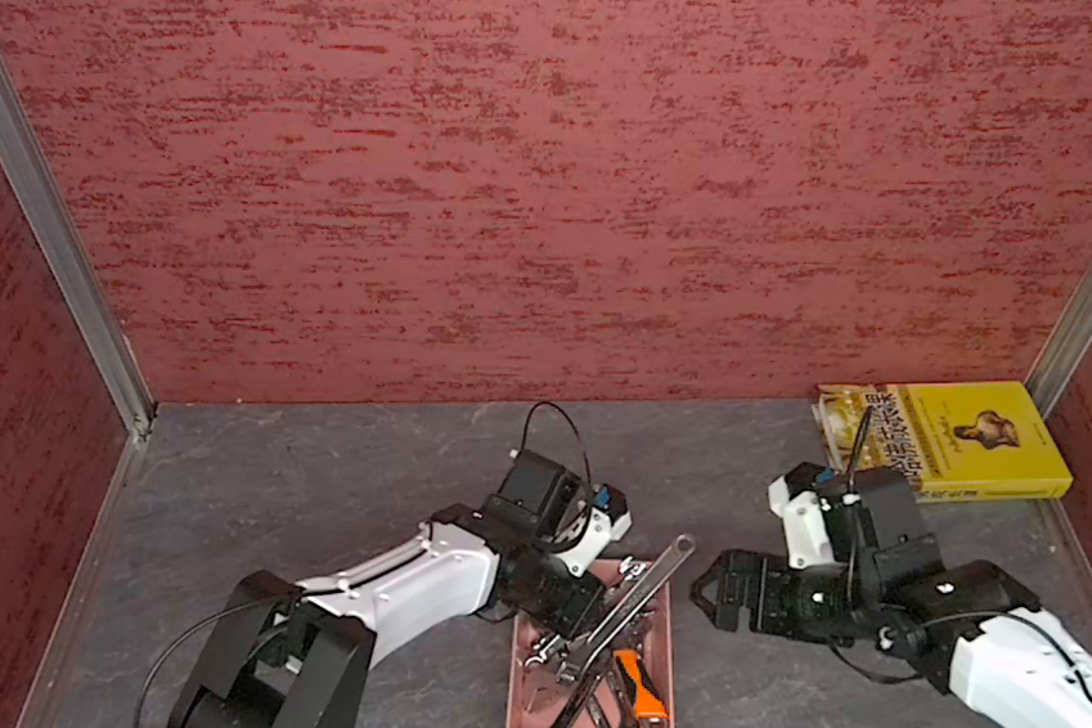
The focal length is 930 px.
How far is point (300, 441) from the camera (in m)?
1.20
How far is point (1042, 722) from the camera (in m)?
0.53
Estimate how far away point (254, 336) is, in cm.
118.7
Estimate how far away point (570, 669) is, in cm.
95.5
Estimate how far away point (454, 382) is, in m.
1.25
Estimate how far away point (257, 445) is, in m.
1.20
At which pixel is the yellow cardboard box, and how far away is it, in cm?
(966, 445), 115.8 cm
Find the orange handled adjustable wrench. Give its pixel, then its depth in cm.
(647, 700), 89.3 cm
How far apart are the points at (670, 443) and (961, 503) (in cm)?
36.2
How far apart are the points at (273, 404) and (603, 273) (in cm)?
48.6
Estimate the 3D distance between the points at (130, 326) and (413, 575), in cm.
73.2
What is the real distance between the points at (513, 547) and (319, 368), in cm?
59.7
